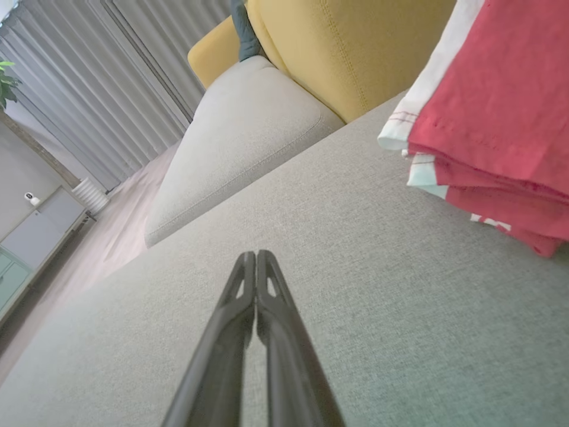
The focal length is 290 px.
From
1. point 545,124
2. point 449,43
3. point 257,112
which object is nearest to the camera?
point 545,124

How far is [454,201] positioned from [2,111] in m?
4.06

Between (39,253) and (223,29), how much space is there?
240.5 centimetres

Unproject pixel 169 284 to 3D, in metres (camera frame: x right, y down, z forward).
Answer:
(-0.141, 0.088, 0.342)

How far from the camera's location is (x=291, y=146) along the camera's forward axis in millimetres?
630

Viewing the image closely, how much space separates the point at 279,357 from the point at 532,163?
152 millimetres

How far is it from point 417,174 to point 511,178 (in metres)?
0.04

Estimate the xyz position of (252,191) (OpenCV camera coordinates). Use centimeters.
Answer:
(-4.8, -3.3, 43.6)

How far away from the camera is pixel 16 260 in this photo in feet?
6.45

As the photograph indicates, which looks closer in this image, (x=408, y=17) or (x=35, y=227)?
(x=408, y=17)

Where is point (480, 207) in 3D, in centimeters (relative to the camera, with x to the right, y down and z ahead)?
(10.7, -0.3, 17.0)

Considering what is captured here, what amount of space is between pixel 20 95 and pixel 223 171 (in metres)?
4.17

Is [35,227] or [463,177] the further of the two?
[35,227]

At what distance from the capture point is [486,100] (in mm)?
166

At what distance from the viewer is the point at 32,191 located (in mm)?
2788

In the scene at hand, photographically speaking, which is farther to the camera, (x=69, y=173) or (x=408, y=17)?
(x=69, y=173)

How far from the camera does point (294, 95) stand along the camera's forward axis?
0.82 m

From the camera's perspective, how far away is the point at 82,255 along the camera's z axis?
7.332 feet

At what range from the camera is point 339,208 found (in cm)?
28.3

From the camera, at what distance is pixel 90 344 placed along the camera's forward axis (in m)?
0.34

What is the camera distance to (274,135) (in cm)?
66.7

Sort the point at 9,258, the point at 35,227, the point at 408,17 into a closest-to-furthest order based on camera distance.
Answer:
the point at 408,17 → the point at 9,258 → the point at 35,227

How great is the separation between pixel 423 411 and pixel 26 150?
4173mm
